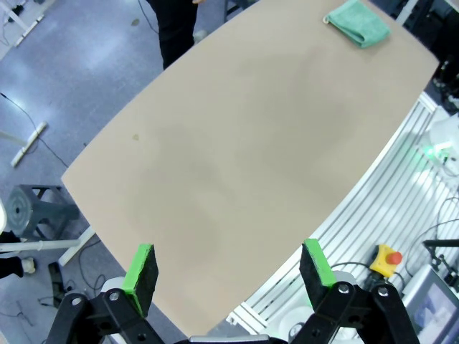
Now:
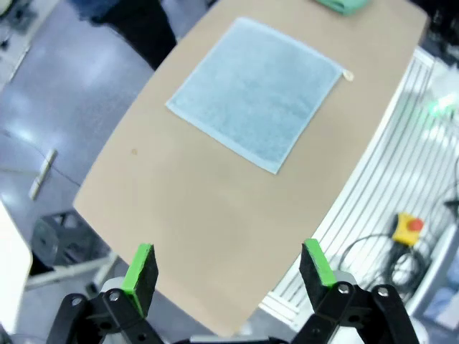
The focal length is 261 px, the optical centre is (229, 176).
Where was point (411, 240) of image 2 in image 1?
[387, 272]
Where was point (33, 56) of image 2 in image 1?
[44, 26]
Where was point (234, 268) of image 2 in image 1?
[213, 271]
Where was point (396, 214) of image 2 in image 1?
[377, 246]
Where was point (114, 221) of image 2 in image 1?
[99, 203]
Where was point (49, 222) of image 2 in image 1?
[27, 193]
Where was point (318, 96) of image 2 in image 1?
[324, 119]
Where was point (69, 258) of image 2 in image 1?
[39, 232]
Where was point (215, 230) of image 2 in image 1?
[201, 230]
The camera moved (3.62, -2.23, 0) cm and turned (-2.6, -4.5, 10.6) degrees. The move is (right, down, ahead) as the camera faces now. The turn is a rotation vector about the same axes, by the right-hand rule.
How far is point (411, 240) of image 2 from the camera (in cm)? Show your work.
In image 1: (387, 272)
Lens distortion: too large to triangulate
Depth ≈ 57.9 cm
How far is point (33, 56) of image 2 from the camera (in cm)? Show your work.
In image 1: (44, 26)
Lens distortion: too large to triangulate
Depth ≈ 209.0 cm
